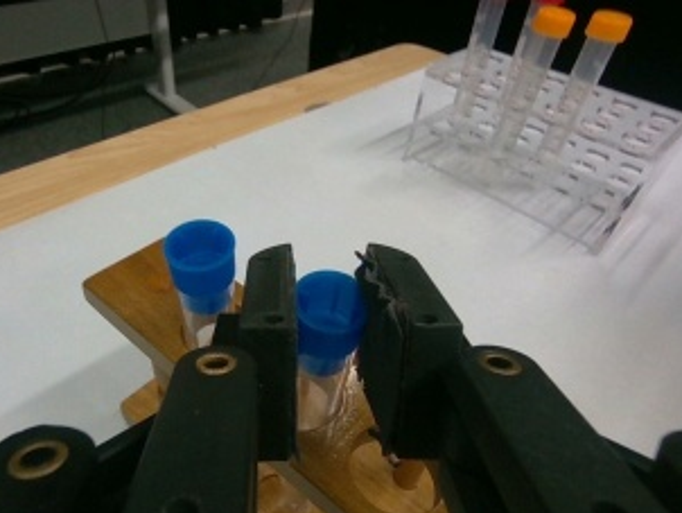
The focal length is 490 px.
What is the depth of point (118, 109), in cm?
176.3
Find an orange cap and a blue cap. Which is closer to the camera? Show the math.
Orange cap: at (610, 25), depth ≈ 27.8 cm
Blue cap: at (199, 240), depth ≈ 11.5 cm
Comparison: 11.5 < 27.8
Closer: blue cap
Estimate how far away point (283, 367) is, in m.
0.076
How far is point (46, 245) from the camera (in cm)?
29.3
